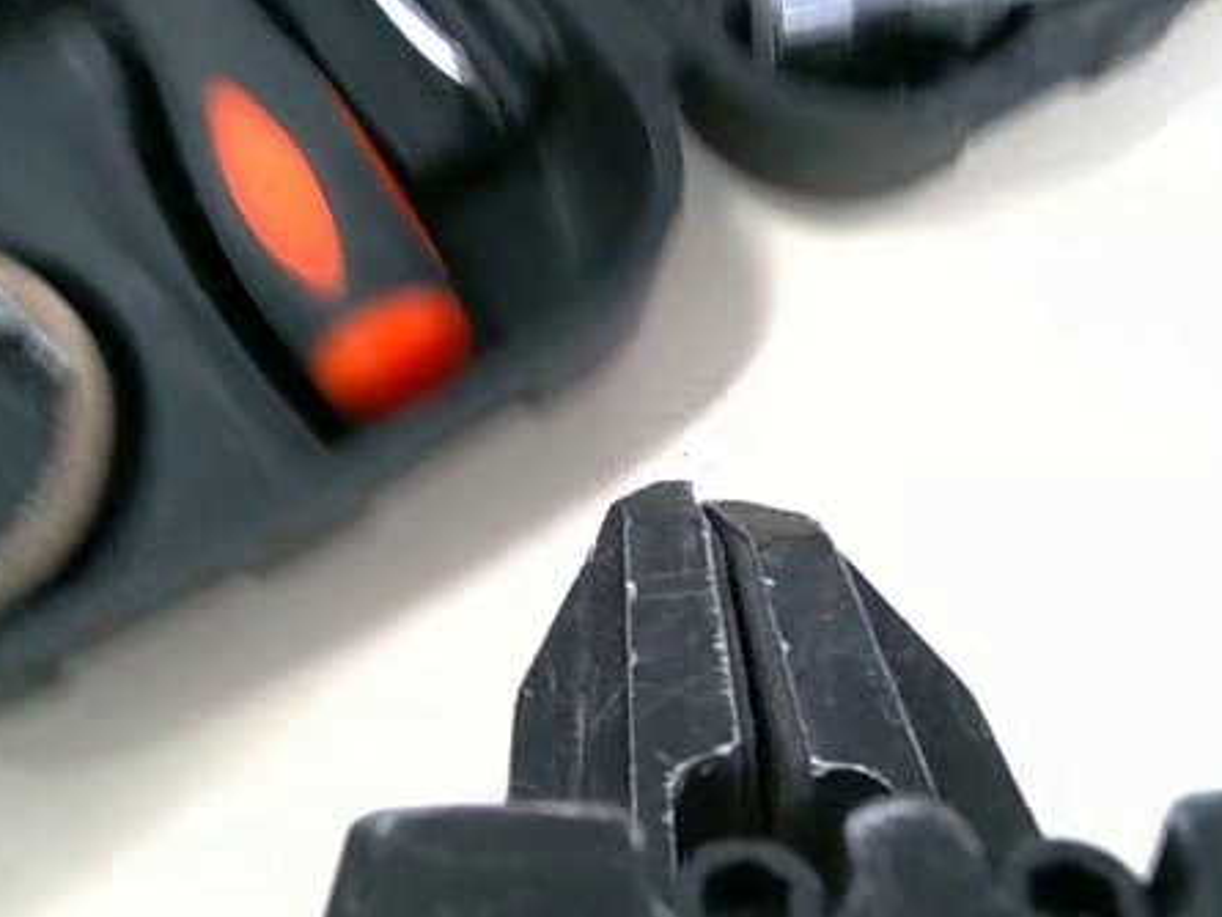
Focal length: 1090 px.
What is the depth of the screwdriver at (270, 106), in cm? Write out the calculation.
Actual size ≈ 2.1 cm
Endpoints: (181, 157), (322, 77)
Size in the image = sqrt((322 - 181)^2 + (157 - 77)^2) = 162 px
Distance from the camera = focal length * actual size / size in the image = 1090 * 2.1 / 162 = 14.1 cm
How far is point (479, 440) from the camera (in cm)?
14.5
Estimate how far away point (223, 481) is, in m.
0.128
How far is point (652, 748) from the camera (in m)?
0.064
